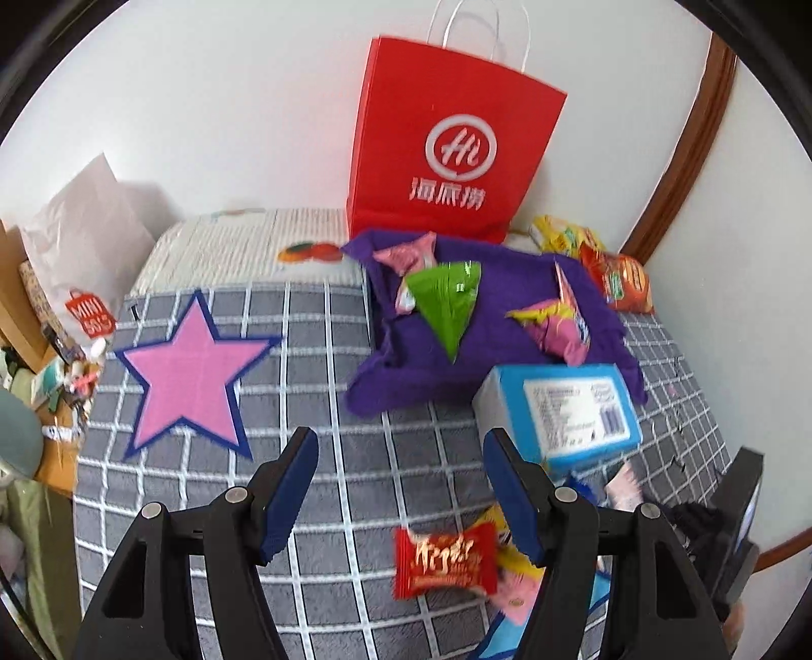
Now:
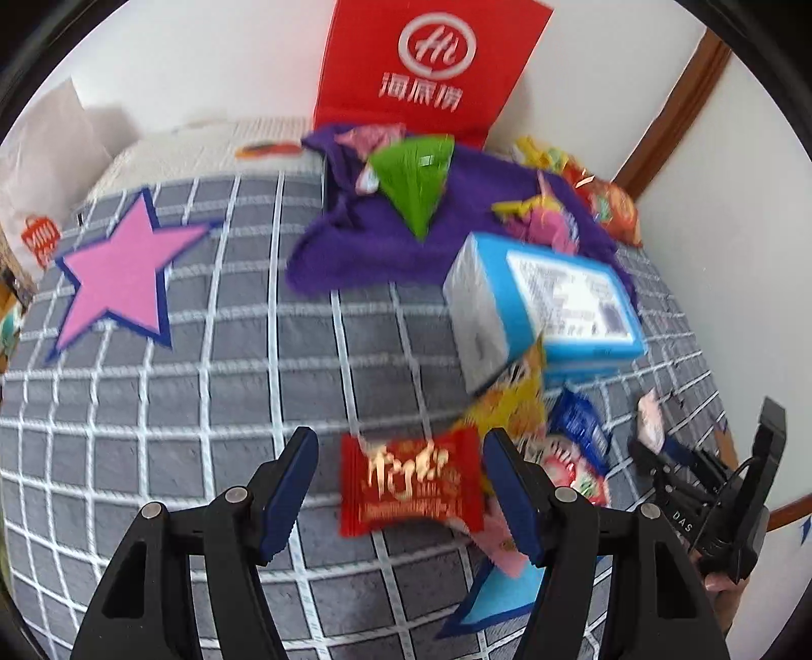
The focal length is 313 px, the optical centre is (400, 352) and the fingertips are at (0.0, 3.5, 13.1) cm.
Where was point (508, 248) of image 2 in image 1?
[525, 376]
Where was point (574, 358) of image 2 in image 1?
[575, 461]
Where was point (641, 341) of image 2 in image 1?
[637, 433]
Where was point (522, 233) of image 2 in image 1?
[540, 337]
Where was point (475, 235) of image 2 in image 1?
[498, 369]
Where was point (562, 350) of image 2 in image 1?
[564, 459]
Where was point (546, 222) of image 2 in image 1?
[560, 333]
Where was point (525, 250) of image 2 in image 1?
[539, 373]
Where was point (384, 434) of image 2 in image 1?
[427, 529]
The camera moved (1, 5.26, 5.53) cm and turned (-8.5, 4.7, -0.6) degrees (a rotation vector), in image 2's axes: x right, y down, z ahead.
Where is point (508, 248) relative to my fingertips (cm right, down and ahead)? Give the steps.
Match in image 1: (525, 376)
Lens distortion: too large to triangulate
Depth ≈ 18.9 cm
Right of the camera ≈ 7.1 cm
Down from the camera ≈ -6.9 cm
From the fingertips = (right, down, depth) - fingertips = (7.1, -6.9, 18.9) - (0.0, 3.5, 13.1) = (7.1, -10.4, 5.8) cm
Is that point where the fingertips would close? no
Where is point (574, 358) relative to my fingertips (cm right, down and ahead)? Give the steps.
Match in image 1: (575, 461)
Lens distortion: too large to triangulate
Depth ≈ 17.5 cm
Right of the camera ≈ 10.9 cm
Down from the camera ≈ 0.4 cm
From the fingertips = (right, down, depth) - fingertips = (10.9, 0.4, 17.5) - (0.0, 3.5, 13.1) = (10.9, -3.1, 4.4) cm
Is that point where the fingertips would close? no
